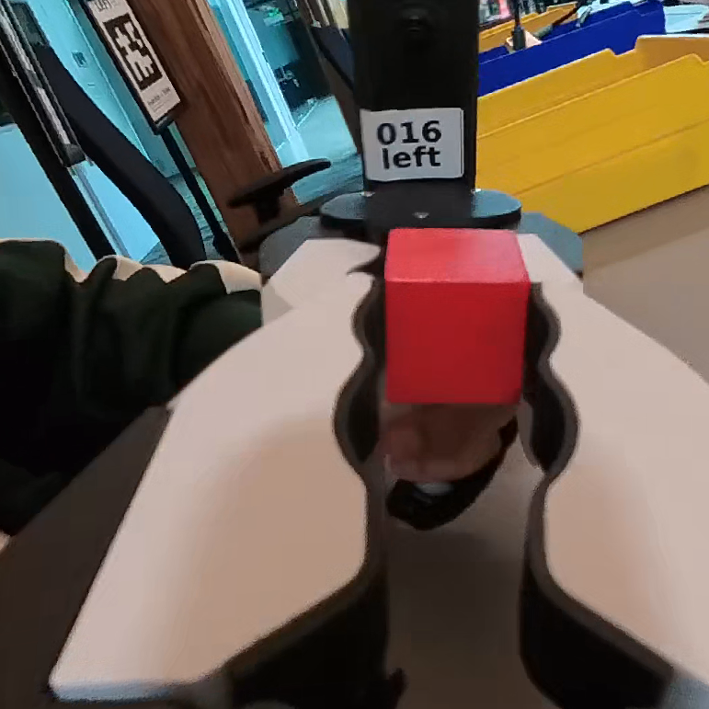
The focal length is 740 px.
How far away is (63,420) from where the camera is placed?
0.473 meters

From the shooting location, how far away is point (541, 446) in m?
0.105

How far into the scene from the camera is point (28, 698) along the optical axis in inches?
2.69

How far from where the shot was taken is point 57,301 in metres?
0.468

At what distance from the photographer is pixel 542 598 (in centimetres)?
7.2
